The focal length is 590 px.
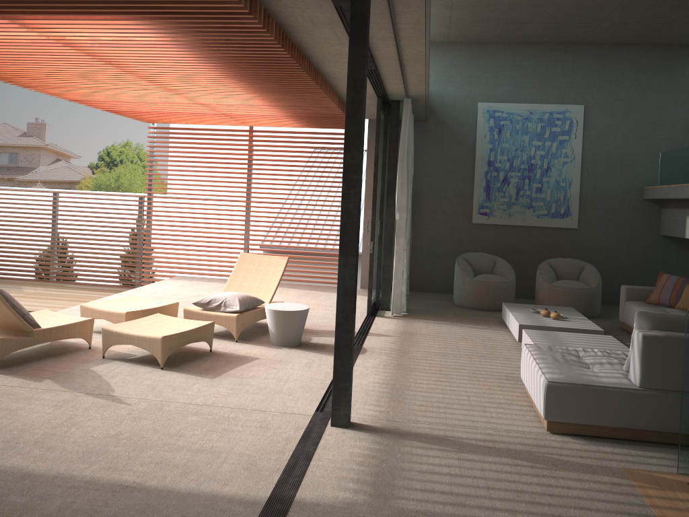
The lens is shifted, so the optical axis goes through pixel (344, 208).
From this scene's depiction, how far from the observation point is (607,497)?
3209 mm

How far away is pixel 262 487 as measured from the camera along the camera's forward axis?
3.17 m

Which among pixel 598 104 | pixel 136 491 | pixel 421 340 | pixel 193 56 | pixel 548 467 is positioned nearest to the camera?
pixel 136 491

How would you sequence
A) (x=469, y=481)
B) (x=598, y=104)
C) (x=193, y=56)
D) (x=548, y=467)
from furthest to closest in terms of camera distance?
(x=598, y=104)
(x=193, y=56)
(x=548, y=467)
(x=469, y=481)

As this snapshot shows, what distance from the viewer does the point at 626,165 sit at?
980 centimetres

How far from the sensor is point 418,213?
405 inches

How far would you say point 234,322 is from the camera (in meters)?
6.22

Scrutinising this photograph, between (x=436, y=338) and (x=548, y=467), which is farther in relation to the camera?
(x=436, y=338)

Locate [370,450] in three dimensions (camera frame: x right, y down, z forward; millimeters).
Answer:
(160, 1489, 3669)

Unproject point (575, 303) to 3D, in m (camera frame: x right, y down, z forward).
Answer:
(3.27, 1.35, 8.41)

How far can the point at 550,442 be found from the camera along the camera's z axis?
12.9 ft

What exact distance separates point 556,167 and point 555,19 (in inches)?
97.1

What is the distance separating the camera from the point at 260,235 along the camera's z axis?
1073 cm

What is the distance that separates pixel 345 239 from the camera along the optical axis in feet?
13.1

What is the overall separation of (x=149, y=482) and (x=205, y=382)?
1708mm

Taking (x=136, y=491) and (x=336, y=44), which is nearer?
(x=136, y=491)

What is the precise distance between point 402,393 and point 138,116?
717 centimetres

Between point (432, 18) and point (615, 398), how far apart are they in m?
6.45

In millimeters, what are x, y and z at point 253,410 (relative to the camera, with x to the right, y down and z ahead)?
(-660, 1460, 4305)

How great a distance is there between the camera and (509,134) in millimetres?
10033

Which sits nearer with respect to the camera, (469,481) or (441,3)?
(469,481)

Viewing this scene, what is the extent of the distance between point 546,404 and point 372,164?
22.1 ft

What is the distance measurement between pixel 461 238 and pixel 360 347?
450 centimetres
